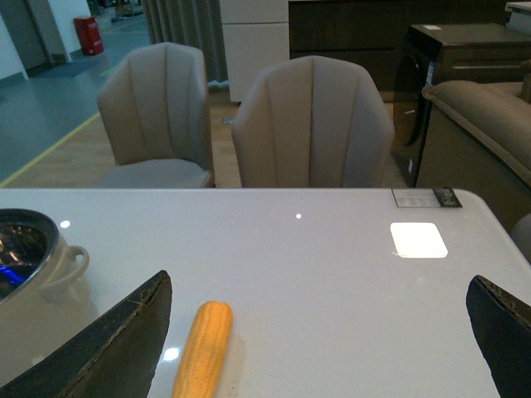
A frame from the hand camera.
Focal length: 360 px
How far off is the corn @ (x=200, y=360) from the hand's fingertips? Roughly 354 mm
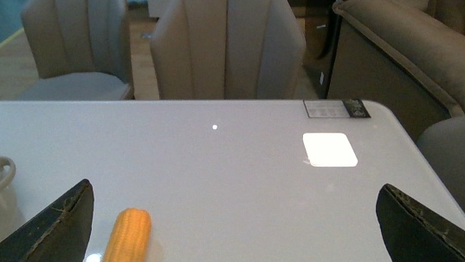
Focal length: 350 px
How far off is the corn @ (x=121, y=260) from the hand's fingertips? Roughly 359 mm
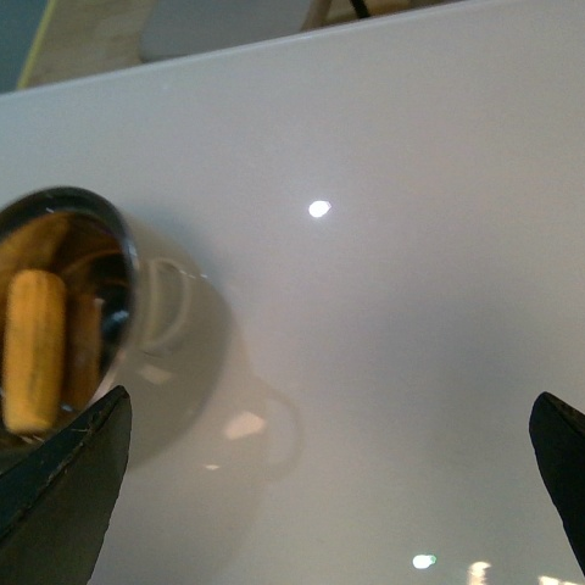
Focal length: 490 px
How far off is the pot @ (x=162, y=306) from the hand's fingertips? Roughly 282 mm
